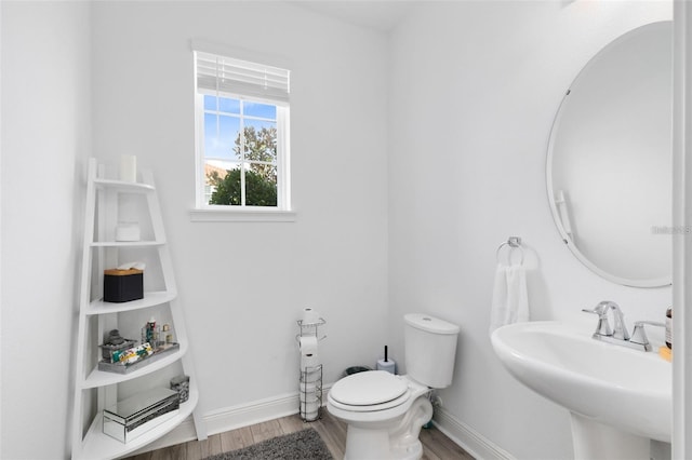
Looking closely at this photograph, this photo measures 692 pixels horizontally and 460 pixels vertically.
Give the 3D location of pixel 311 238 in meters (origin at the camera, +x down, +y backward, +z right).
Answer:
(0.05, -2.35, -0.22)

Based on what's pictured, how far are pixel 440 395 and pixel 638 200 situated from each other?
4.79ft

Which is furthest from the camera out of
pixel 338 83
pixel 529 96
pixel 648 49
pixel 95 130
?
pixel 338 83

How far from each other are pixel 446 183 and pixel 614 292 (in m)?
1.00

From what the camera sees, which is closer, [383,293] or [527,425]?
[527,425]

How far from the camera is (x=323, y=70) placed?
7.83ft

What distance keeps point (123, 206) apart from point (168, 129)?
485 millimetres

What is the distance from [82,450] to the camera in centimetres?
151

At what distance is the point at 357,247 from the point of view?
8.18 feet

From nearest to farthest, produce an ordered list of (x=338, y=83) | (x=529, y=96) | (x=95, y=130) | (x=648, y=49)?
1. (x=648, y=49)
2. (x=529, y=96)
3. (x=95, y=130)
4. (x=338, y=83)

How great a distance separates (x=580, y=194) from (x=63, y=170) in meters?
2.03

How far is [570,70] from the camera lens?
1.39 metres

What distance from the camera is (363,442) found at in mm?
1671

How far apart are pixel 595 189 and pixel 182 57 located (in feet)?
7.00

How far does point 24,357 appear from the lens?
3.51 feet

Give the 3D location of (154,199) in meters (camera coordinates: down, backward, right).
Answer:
(-0.16, -1.89, -1.02)

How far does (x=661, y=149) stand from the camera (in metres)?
1.13

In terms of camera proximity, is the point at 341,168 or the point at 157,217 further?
the point at 341,168

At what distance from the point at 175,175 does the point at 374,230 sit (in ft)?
4.34

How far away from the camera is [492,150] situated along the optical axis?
173 centimetres

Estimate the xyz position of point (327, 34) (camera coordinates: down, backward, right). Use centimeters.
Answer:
(-132, -239, -13)

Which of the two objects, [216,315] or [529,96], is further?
[216,315]

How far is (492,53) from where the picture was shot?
1736mm
